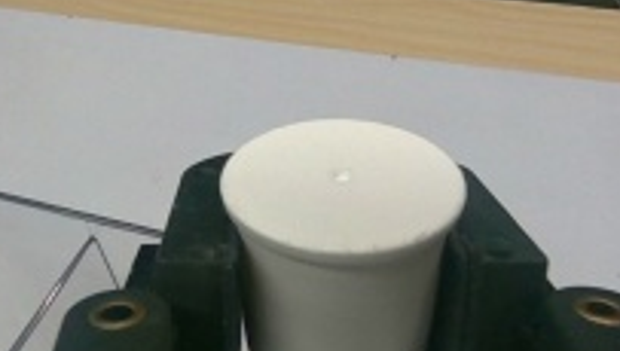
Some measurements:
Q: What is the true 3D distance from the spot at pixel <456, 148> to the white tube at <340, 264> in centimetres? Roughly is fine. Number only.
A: 22
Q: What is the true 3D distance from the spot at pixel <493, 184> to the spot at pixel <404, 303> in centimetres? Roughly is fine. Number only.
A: 20
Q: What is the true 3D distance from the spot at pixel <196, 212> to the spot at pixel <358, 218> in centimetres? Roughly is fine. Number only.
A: 2
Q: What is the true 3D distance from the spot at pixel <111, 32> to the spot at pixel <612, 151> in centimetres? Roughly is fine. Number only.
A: 27
